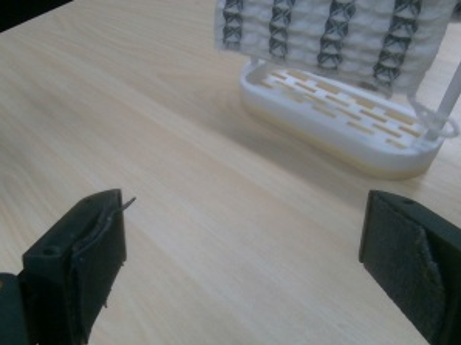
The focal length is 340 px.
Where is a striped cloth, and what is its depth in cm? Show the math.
Location: (365, 42)
Opposite edges: (217, 47), (438, 47)
Size in the image = 438 − 217 = 221 px
Actual size ≈ 13.8 cm
Distance from the camera = focal length × actual size ÷ size in the image = 340 × 13.8 ÷ 221 = 21.2 cm
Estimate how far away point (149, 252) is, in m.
0.22
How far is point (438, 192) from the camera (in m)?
0.22
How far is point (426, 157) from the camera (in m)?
0.21
